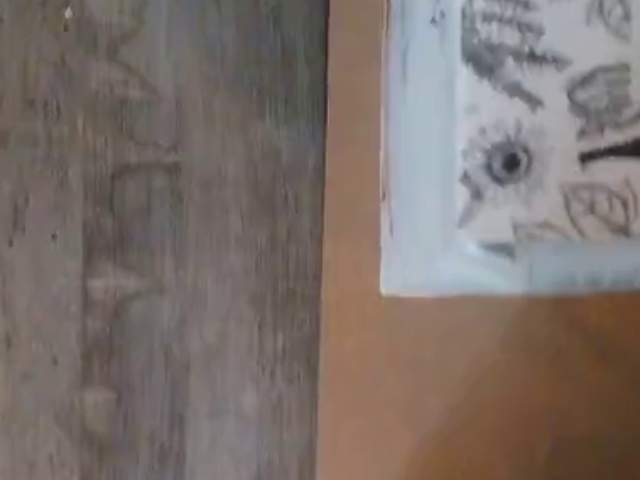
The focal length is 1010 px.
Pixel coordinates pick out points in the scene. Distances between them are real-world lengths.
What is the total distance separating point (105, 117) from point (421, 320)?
6.23 inches

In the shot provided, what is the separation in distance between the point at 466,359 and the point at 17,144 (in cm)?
19.7

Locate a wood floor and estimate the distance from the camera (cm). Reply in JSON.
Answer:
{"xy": [32, 318], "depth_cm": 39.8}

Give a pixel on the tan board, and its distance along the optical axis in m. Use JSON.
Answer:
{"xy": [537, 404], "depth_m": 0.326}

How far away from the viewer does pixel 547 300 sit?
329 mm

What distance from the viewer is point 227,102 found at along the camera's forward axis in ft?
1.34

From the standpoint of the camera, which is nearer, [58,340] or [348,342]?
[348,342]

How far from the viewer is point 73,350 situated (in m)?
0.40

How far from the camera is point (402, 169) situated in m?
0.24

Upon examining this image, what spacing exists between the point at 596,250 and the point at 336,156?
0.19 meters

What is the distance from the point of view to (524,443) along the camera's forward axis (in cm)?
32.5

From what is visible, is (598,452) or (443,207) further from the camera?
(598,452)

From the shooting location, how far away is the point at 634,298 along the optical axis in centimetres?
32.9

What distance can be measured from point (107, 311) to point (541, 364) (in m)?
0.17

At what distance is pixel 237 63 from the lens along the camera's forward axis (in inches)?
16.14

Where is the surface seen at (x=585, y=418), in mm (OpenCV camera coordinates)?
(86, 58, 326)

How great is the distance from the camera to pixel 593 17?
0.15 metres

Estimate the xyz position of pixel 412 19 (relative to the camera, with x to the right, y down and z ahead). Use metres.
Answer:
(0.019, -0.045, 0.211)

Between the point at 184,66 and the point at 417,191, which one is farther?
the point at 184,66
